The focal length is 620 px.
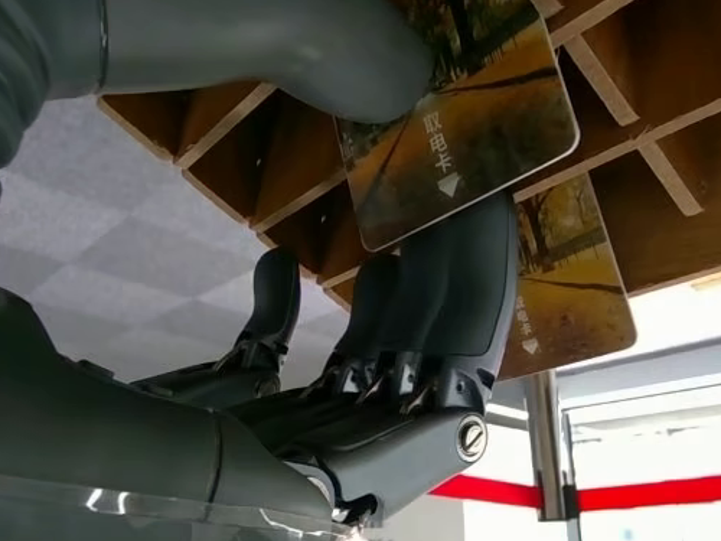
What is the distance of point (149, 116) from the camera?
0.489ft

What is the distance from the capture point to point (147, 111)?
14.9 centimetres

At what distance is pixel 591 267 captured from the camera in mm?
133

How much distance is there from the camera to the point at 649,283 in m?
0.127

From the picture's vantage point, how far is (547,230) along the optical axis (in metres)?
0.141

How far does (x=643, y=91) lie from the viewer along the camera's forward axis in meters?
0.110

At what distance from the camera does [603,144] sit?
114 millimetres

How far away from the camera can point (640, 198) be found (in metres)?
0.134

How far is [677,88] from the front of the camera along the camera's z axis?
10.5cm
